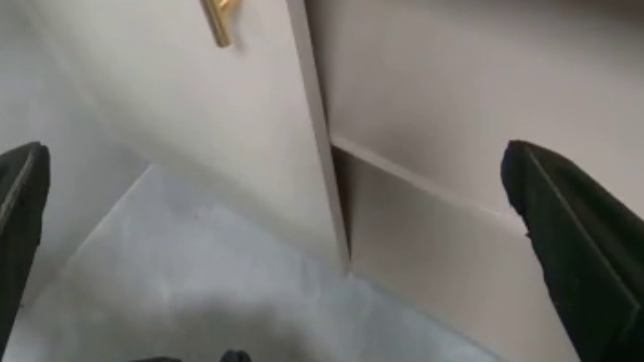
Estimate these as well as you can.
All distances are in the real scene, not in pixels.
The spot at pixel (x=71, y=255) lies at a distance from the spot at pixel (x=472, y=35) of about seven hundred thirty-three millimetres.
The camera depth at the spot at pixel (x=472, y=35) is five hundred fifty-nine millimetres.
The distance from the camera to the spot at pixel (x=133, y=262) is nine hundred forty-seven millimetres.
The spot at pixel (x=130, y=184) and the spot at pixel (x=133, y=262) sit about one hundred forty-five millimetres from each other.
